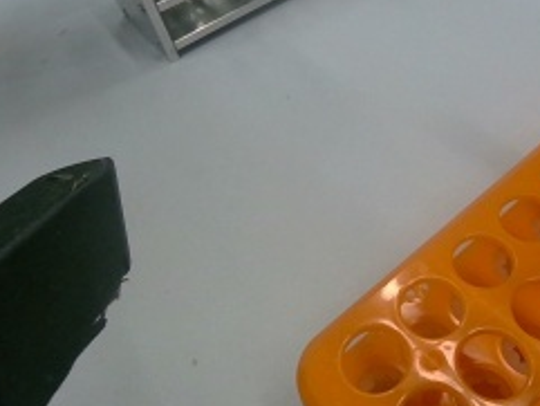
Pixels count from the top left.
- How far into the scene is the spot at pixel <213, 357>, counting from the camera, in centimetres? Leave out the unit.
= 20
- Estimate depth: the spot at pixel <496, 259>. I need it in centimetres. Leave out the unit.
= 15
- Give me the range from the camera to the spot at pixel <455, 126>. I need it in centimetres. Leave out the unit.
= 25
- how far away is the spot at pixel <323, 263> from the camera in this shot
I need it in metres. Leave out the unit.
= 0.22
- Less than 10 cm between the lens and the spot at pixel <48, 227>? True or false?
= True
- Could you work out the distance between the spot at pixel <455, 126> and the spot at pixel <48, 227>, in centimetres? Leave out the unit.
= 22
